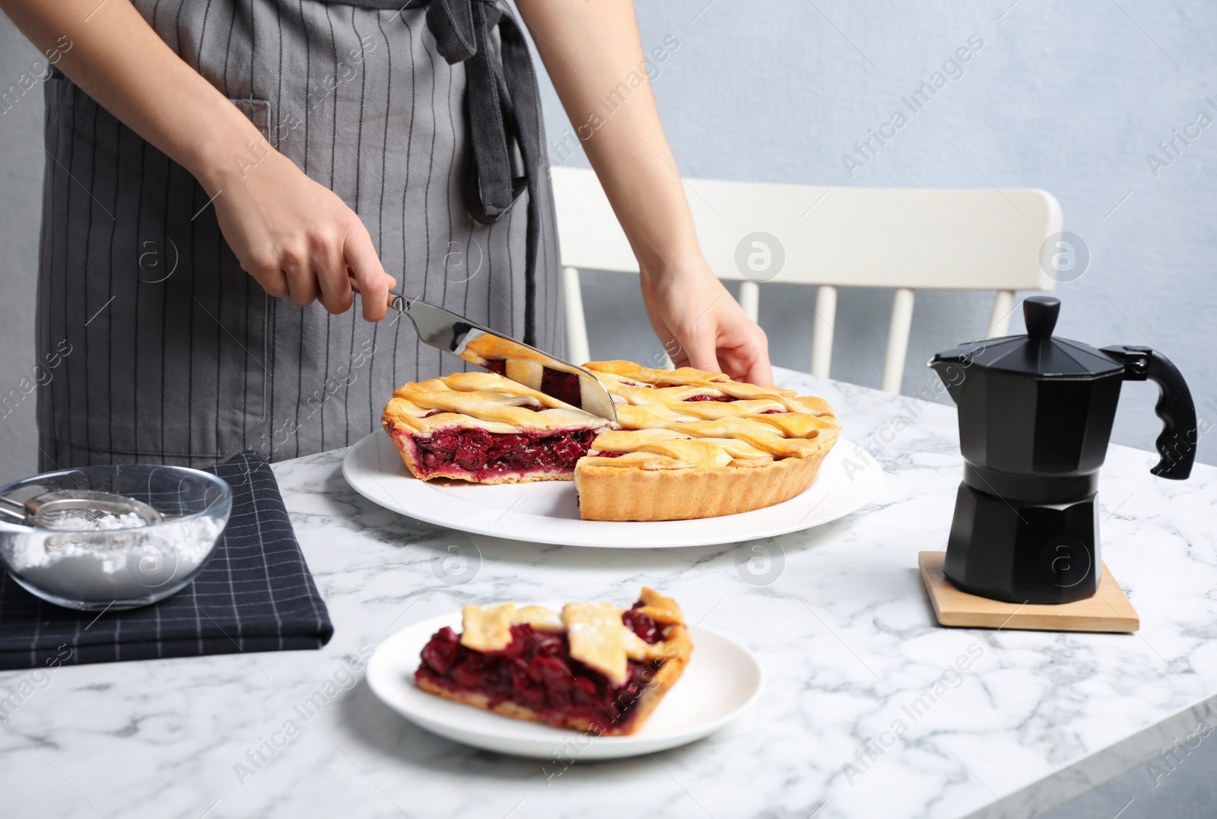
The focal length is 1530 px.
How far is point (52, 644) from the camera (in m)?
0.71
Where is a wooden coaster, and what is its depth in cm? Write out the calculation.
Location: (1026, 614)
Opposite edges: (926, 590), (1138, 620)
Span in pixels = √((1138 − 926)² + (620 − 590)²) = 214 px
Actual span ≈ 10.7 cm
Depth = focal length × actual span / span in pixels = 1530 × 10.7 / 214 = 76.5 cm
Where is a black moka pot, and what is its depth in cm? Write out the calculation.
Location: (1046, 454)
Opposite edges: (999, 598), (1058, 301)
Span in pixels = √((1058 − 999)² + (598 − 301)²) = 303 px
Actual span ≈ 15.1 cm
Depth = focal length × actual span / span in pixels = 1530 × 15.1 / 303 = 76.2 cm
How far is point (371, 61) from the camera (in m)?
1.02
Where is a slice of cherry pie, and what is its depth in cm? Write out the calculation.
Location: (563, 662)
Opposite edges: (419, 667), (691, 652)
Span in pixels = √((691 − 419)² + (667 − 652)²) = 272 px
Actual span ≈ 11.8 cm
Depth = focal length × actual span / span in pixels = 1530 × 11.8 / 272 = 66.4 cm
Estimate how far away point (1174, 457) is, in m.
0.78
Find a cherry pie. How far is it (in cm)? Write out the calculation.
Location: (630, 456)
Opposite edges: (386, 427), (827, 449)
Span in pixels = √((827 − 386)² + (449 − 427)²) = 442 px
Actual span ≈ 28.1 cm
Depth = focal length × actual span / span in pixels = 1530 × 28.1 / 442 = 97.3 cm
